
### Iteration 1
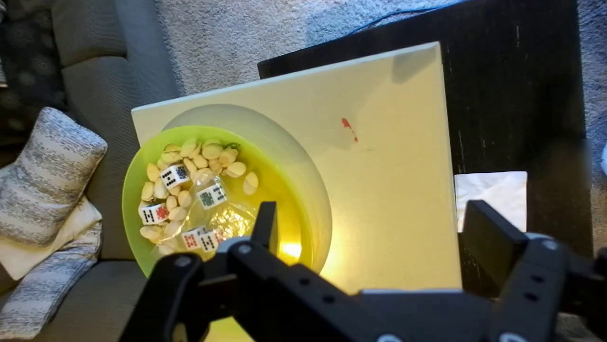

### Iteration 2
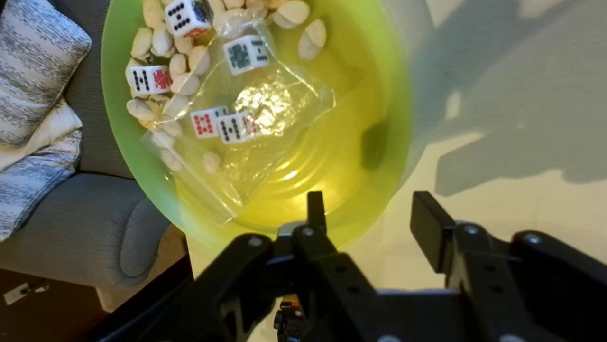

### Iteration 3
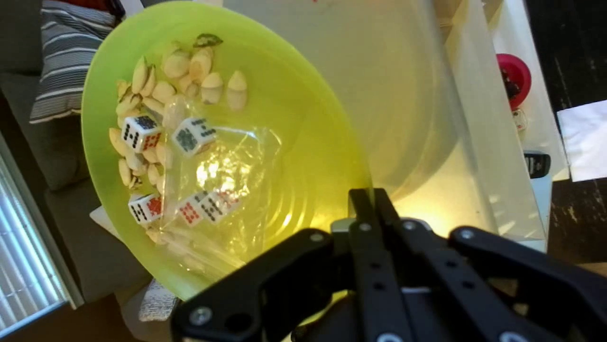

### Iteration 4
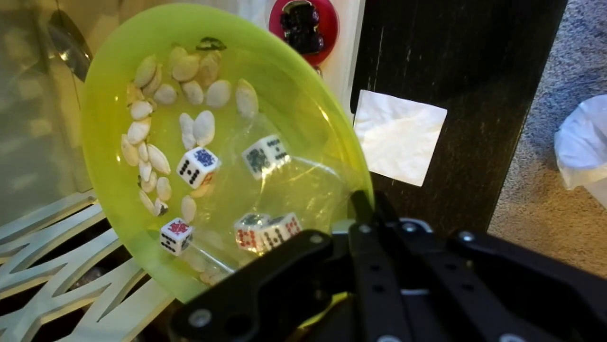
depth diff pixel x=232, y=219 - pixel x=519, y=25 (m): -0.34
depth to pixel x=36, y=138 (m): 0.40
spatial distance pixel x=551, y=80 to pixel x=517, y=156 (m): 0.22
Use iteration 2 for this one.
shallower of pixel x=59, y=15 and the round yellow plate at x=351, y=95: round yellow plate at x=351, y=95
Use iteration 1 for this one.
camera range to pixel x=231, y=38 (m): 1.53
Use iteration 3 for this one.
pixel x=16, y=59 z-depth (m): 1.29
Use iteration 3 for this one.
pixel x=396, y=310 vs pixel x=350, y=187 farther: pixel x=350, y=187
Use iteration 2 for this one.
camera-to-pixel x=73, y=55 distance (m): 1.24
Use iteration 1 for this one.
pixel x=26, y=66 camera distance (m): 1.35
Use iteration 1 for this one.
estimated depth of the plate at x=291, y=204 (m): 0.28
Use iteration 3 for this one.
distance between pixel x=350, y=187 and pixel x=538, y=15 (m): 0.81
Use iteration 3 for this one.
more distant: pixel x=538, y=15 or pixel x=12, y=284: pixel x=12, y=284
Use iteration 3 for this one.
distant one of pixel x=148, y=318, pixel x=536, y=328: pixel x=148, y=318
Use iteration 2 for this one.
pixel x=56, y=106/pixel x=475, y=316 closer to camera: pixel x=475, y=316
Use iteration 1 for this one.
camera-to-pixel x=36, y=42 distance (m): 1.37
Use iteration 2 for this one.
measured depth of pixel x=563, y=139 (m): 0.16
